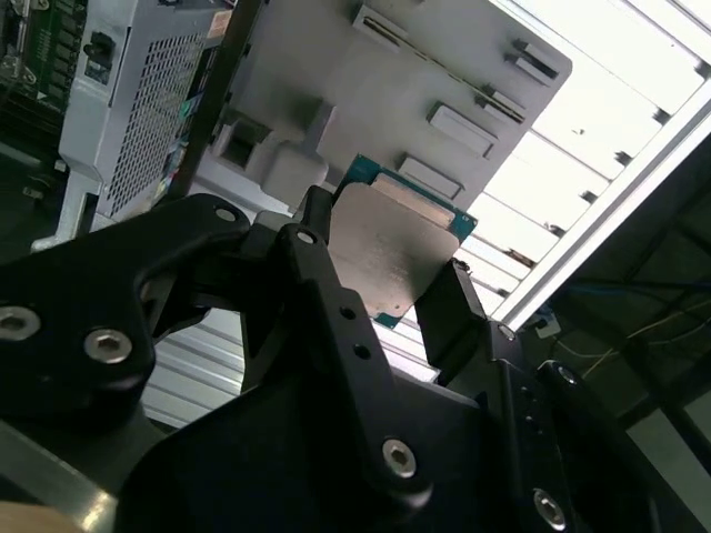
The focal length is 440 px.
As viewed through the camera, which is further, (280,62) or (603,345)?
(603,345)

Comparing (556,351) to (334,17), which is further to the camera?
(556,351)

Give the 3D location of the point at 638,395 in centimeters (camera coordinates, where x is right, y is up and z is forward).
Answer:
(107.0, -49.6, 163.7)

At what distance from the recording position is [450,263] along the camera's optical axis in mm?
145

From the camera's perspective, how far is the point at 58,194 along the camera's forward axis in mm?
343

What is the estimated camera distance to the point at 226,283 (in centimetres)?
10.2

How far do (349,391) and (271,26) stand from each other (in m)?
0.32

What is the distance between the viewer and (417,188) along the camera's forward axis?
0.452 feet

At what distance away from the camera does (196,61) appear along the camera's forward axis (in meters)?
0.28

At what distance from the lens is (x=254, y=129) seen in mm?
350

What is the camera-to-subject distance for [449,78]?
33.3 cm

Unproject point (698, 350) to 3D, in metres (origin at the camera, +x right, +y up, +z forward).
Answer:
(1.189, -0.298, 1.501)

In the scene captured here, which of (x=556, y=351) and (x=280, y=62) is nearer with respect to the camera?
(x=280, y=62)

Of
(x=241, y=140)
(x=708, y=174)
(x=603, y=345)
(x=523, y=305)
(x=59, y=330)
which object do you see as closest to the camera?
(x=59, y=330)

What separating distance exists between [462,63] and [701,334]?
1.62 metres

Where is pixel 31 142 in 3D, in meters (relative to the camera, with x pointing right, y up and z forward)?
(-0.262, 0.099, 0.353)

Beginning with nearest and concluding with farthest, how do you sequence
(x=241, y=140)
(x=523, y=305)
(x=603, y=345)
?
(x=241, y=140) < (x=523, y=305) < (x=603, y=345)

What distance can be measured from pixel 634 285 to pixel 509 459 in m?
1.52

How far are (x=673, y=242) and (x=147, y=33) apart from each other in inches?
58.56

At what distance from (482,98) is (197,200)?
0.942 feet

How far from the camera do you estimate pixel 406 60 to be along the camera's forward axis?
12.88 inches

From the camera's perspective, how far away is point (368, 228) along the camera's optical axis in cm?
13.9

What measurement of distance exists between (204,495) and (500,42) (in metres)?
0.35
